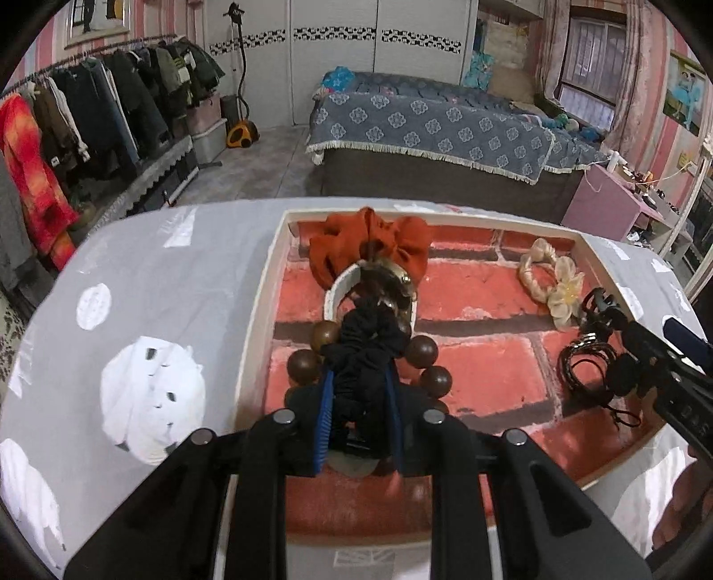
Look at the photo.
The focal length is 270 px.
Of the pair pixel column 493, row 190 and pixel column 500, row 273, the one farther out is pixel column 493, row 190.
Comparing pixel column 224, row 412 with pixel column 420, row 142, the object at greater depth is pixel column 420, row 142.
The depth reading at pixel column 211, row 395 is 153 mm.
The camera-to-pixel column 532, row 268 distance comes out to 239 mm.
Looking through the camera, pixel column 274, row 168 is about 2010 mm away.
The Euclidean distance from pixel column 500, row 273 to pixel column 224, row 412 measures 254 mm.
